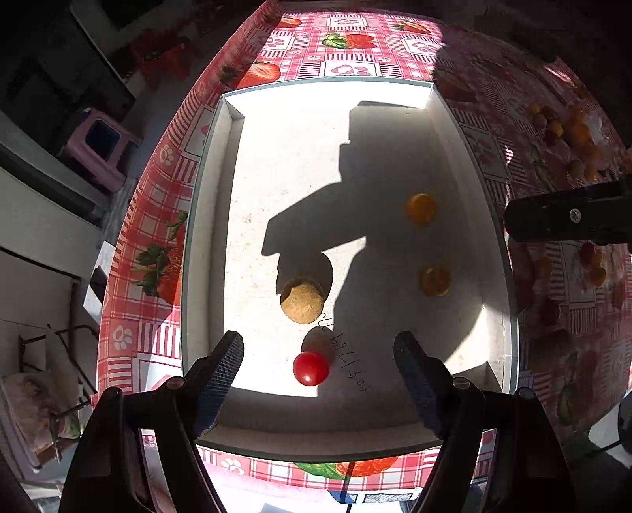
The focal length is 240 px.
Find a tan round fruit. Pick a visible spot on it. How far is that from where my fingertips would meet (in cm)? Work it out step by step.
Where the fingertips would meet: pixel (317, 332), depth ≈ 13.1 cm
Tan round fruit: pixel (301, 298), depth ≈ 14.1 cm
Ahead = object depth − fingertip depth = 14.1 − 13.1 = 1.0 cm
Right of the fingertips ≈ -0.9 cm
Down from the fingertips ≈ -1.8 cm
Total distance = √(ahead² + right² + down²) = √(1.0² + (-0.9)² + (-1.8)²) = 2.2 cm
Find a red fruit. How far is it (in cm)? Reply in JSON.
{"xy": [260, 73], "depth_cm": 23.6}
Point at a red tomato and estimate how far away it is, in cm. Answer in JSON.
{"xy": [310, 367], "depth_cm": 13.2}
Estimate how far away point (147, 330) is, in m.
0.15
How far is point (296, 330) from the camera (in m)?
0.16
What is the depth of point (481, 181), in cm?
14.0
